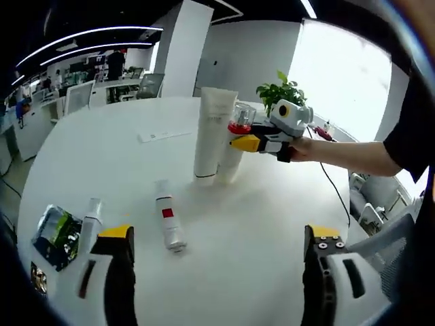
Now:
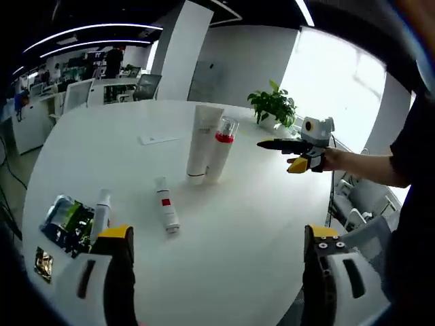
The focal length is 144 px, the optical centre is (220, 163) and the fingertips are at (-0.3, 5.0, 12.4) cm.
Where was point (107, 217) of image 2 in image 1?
[96, 233]
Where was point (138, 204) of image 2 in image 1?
[136, 213]
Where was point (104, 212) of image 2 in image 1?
[92, 227]
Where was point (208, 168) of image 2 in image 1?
[219, 166]
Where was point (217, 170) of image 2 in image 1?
[231, 169]
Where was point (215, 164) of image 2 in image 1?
[227, 161]
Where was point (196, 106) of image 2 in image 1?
[203, 93]
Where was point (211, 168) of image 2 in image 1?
[223, 166]
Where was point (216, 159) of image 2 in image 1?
[229, 155]
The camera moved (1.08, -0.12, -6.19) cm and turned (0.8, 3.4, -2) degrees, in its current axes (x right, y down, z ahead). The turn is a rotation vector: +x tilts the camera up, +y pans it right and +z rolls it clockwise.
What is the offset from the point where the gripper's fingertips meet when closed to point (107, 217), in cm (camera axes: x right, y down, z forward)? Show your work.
Match in image 1: (96, 233)
Lens distortion: too large to triangulate
Estimated depth ≈ 17.8 cm
Right of the camera ≈ -19.4 cm
Down from the camera ≈ 9.5 cm
Offset = (right, down, depth) - fingertips = (-19.4, 9.5, 17.8) - (-0.3, 5.0, 12.4) = (-19.1, 4.5, 5.4) cm
Between the fingers? no
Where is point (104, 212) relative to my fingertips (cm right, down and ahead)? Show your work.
Match in image 1: (92, 227)
Lens distortion: too large to triangulate
Estimated depth ≈ 17.5 cm
Right of the camera ≈ -19.8 cm
Down from the camera ≈ 8.6 cm
Offset = (right, down, depth) - fingertips = (-19.8, 8.6, 17.5) - (-0.3, 5.0, 12.4) = (-19.5, 3.6, 5.1) cm
Between the fingers? no
